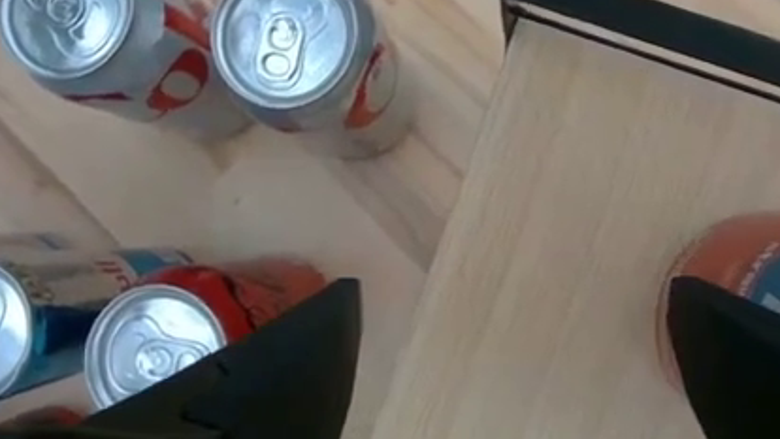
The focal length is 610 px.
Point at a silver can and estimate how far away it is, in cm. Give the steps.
Pixel: (157, 330)
Edge pixels: (86, 364), (204, 305)
Span in the image = sqrt((204 - 86)^2 + (364 - 305)^2) = 132 px
Physical span ≈ 4.8 cm
Distance from the camera = focal length * physical span / span in the image = 610 * 4.8 / 132 = 22.2 cm
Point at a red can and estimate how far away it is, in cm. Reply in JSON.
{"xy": [195, 306], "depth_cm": 21.6}
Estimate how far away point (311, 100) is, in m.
0.219
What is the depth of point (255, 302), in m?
0.236
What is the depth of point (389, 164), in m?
0.339
